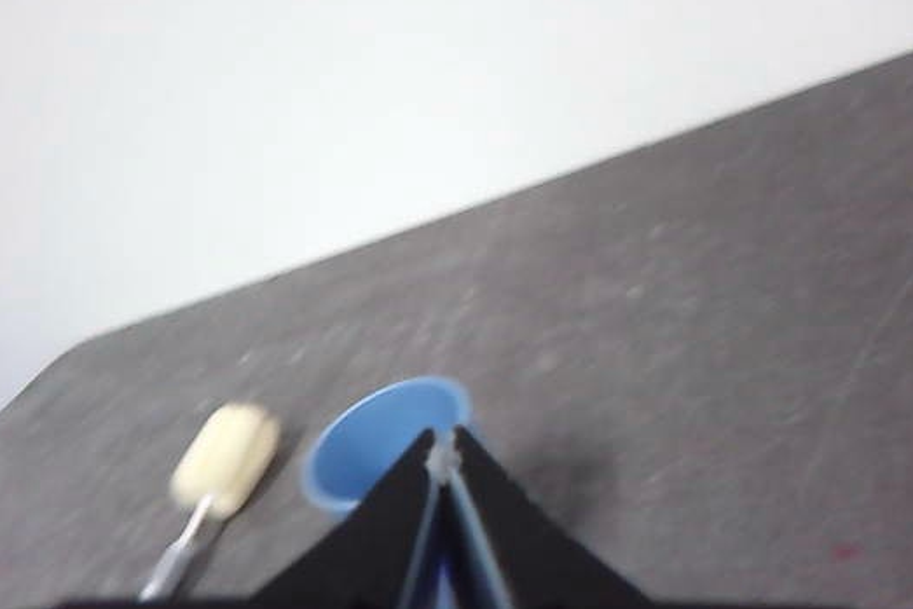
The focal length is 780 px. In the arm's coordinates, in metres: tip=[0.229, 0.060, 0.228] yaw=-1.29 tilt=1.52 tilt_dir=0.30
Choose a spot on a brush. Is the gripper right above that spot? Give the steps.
Brush: pixel (224, 472)
Going straight down, the gripper lands: below the image
Gap right in the image ≈ -0.235 m
Gap up in the image ≈ 0.327 m
Image right, in the arm's axes = (cos(yaw), sin(yaw)) = (cos(-1.29), sin(-1.29)) = (0.277, -0.961)
Image up, in the arm's axes = (-sin(yaw), cos(yaw)) = (0.961, 0.277)
Move = gap right · image right + gap up · image up = -0.235 · (0.277, -0.961) + 0.327 · (0.961, 0.277) = (0.249, 0.316) m
Target = tip + move = (0.229, 0.060) + (0.249, 0.316) = (0.478, 0.376) m
Distance to move = √(0.249² + 0.316²) = 0.402 m
Lined up (within 0.02 m)? 0.402 ≥ 0.02, so no
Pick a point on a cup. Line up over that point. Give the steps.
Cup: pixel (367, 449)
Going straight down, the gripper lands: below the image
Gap right in the image ≈ -0.094 m
Gap up in the image ≈ 0.213 m
Image right, in the arm's axes = (cos(yaw), sin(yaw)) = (cos(-1.29), sin(-1.29)) = (0.277, -0.961)
Image up, in the arm's axes = (-sin(yaw), cos(yaw)) = (0.961, 0.277)
Move = gap right · image right + gap up · image up = -0.094 · (0.277, -0.961) + 0.213 · (0.961, 0.277) = (0.179, 0.149) m
Target = tip + move = (0.229, 0.060) + (0.179, 0.149) = (0.408, 0.209) m
Distance to move = √(0.179² + 0.149²) = 0.233 m
Lined up already (within 0.02 m)? 0.233 ≥ 0.02, so no
